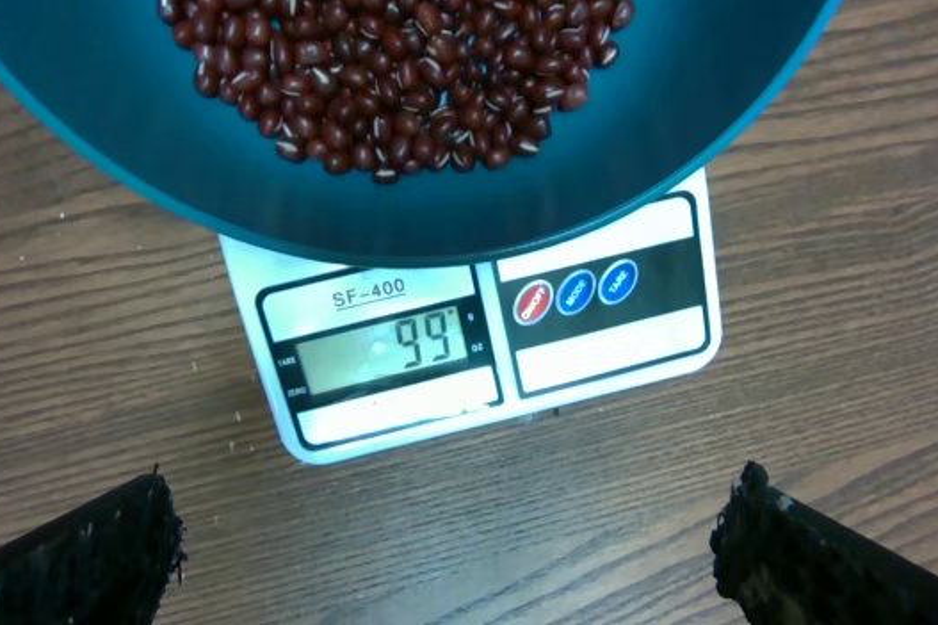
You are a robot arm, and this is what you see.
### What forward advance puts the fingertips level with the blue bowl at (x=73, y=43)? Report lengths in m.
Something like 0.052 meters.

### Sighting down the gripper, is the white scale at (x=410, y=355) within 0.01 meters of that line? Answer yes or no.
No.

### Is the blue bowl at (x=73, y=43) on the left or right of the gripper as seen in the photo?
The blue bowl at (x=73, y=43)? left.

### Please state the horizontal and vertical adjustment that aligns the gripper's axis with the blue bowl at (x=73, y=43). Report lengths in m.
It's 0.075 meters left and 0.069 meters up in the gripper's frame.

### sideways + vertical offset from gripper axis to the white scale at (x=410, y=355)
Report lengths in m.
You'd move 0.016 meters left and 0.024 meters down.

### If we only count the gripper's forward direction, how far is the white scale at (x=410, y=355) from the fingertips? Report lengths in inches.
About 3.5 inches, forward only.

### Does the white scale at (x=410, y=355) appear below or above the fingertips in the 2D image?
In the 2D image, the white scale at (x=410, y=355) is above the fingertips.

